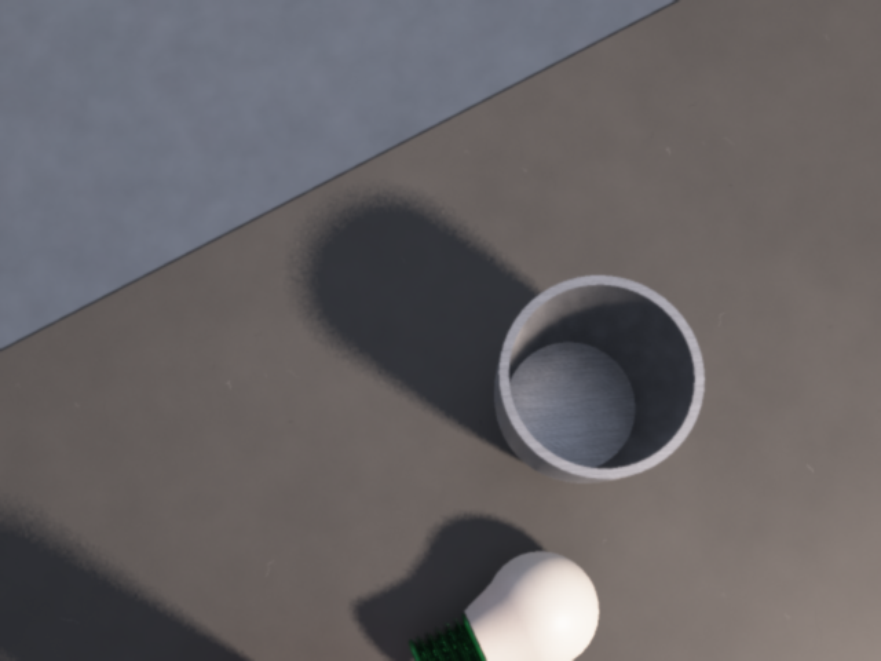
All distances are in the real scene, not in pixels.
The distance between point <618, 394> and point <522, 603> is 4.1 inches.
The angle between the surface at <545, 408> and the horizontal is 0 degrees.
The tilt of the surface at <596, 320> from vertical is 3 degrees.
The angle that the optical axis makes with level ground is 79 degrees.
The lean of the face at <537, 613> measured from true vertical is 81 degrees.
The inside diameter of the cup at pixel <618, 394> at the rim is 2.6 inches.
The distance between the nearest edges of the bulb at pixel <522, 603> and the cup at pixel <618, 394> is 1.2 inches.
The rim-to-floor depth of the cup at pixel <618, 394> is 3.6 inches.
